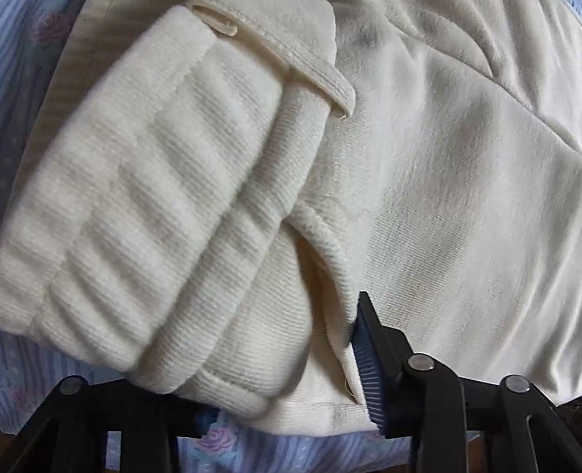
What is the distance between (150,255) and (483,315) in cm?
18.0

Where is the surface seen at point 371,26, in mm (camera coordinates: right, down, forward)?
(32, -83, 110)

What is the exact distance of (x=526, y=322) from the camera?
0.185m

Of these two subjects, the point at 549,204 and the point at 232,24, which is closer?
the point at 232,24

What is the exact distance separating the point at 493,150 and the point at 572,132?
0.441 ft

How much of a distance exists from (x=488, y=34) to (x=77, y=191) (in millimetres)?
225

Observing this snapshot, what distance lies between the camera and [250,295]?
80 mm

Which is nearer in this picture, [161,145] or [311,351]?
[161,145]

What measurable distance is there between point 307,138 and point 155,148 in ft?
0.120

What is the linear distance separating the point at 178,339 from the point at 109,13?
12.0 cm

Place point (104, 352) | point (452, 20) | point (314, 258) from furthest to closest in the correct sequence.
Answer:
1. point (452, 20)
2. point (314, 258)
3. point (104, 352)

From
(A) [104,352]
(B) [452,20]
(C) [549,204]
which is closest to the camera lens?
(A) [104,352]

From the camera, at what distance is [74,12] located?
3.85 inches

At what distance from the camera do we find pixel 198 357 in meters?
0.070

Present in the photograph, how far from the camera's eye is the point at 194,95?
0.067m

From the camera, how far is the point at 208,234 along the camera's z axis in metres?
0.072

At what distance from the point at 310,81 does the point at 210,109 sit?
0.028 m

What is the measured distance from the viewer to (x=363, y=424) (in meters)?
0.135

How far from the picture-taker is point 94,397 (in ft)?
0.218

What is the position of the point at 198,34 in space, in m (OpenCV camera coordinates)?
(-0.022, -0.048, 0.066)

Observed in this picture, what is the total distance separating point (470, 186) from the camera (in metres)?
0.143

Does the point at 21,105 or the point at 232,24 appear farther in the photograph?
the point at 21,105

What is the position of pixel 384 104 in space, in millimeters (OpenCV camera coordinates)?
(34, -48, 111)
